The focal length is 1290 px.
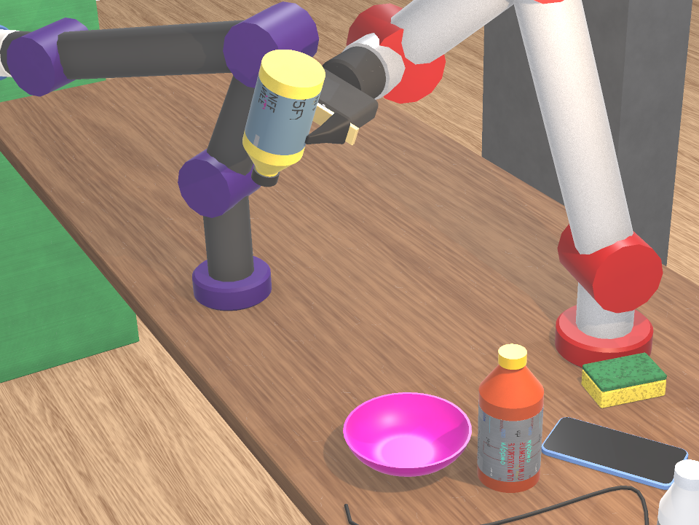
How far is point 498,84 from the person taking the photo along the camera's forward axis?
9.669 ft

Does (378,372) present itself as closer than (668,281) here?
Yes

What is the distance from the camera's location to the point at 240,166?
167.4 cm

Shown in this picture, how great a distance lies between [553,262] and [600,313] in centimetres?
27.6

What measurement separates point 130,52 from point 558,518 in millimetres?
794

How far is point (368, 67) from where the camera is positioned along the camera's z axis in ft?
4.78

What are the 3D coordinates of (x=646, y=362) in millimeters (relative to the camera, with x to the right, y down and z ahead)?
(360, 122, 1561)

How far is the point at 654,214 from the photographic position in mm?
2758

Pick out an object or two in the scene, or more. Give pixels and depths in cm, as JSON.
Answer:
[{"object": "bottle", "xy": [510, 424], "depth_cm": 135.4}, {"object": "phone", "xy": [614, 452], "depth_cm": 144.2}]

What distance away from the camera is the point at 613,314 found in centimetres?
158.4

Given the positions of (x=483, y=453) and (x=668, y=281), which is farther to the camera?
(x=668, y=281)

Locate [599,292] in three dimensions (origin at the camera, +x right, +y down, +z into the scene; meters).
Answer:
(0.300, 0.036, 1.543)

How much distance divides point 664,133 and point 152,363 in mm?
1300

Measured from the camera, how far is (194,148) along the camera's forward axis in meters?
2.26

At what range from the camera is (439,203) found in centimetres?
203.5

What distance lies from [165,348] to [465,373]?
0.41 metres

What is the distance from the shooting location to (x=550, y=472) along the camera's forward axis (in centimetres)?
142.6

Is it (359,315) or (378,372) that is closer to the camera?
(378,372)
